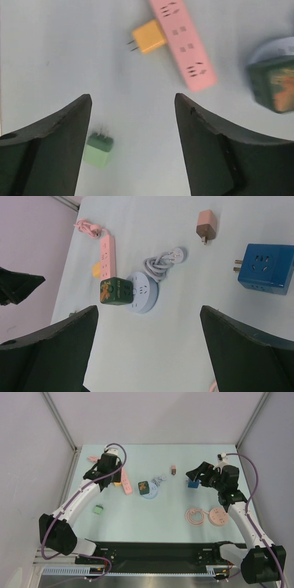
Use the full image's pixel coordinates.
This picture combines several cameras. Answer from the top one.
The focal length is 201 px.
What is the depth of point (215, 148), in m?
0.074
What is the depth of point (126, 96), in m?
0.343
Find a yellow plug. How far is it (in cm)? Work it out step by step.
Location: (147, 37)
Opposite edges: (136, 43), (161, 30)
Span in pixels = sqrt((161 - 136)^2 + (43 - 30)^2) = 28 px
Real span ≈ 4.1 cm
Depth = focal length * real span / span in pixels = 201 * 4.1 / 28 = 29.4 cm
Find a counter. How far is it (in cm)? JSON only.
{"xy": [61, 51], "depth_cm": 36.6}
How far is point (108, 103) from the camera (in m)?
0.350
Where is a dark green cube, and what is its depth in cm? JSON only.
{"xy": [277, 83], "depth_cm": 21.6}
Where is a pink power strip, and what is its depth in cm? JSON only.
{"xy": [178, 26], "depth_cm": 29.8}
